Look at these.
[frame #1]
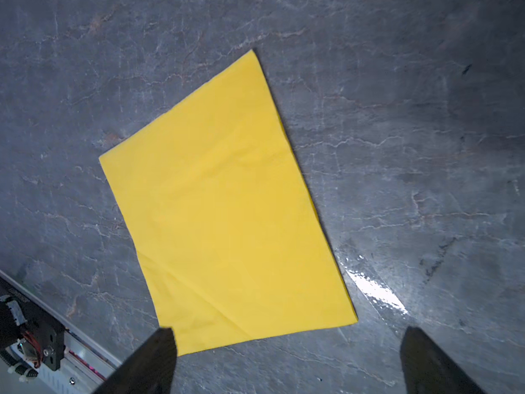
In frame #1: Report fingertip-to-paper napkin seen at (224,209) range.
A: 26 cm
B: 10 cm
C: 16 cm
C
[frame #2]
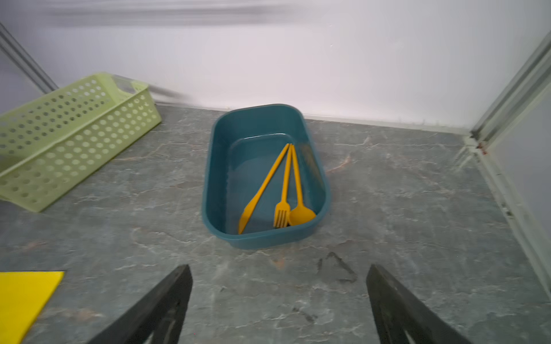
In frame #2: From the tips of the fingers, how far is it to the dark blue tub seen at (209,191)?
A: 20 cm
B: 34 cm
A
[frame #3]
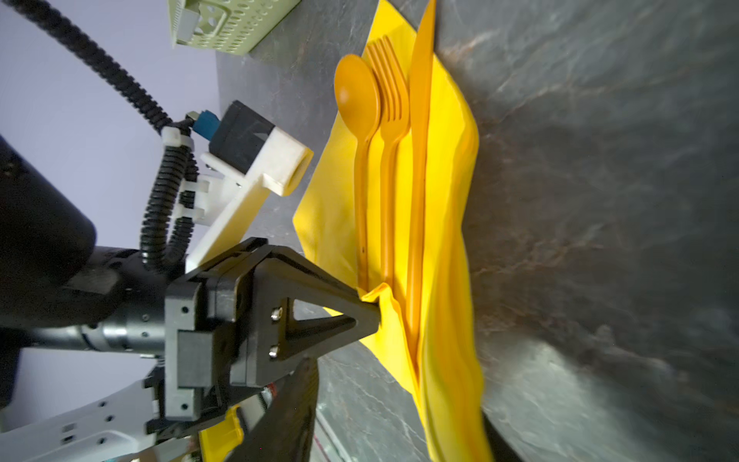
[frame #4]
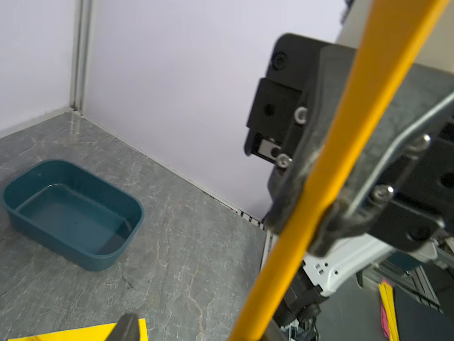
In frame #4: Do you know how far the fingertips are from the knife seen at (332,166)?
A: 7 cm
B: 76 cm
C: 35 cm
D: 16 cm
A
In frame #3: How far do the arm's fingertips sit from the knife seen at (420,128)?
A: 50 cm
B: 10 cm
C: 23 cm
B
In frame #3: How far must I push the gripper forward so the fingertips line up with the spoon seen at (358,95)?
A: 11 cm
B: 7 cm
A
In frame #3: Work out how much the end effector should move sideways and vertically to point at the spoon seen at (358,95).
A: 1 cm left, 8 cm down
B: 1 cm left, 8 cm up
B
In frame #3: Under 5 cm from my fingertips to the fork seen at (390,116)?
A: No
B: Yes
A
